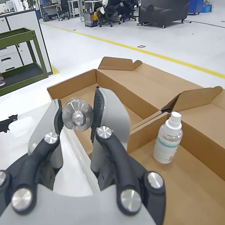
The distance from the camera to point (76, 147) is 0.29 meters.
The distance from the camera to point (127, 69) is 0.67 meters.
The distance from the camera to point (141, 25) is 3.85 meters.
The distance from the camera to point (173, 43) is 2.63 meters.
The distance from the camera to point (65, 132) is 0.43 meters.
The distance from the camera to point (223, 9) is 4.78 meters.
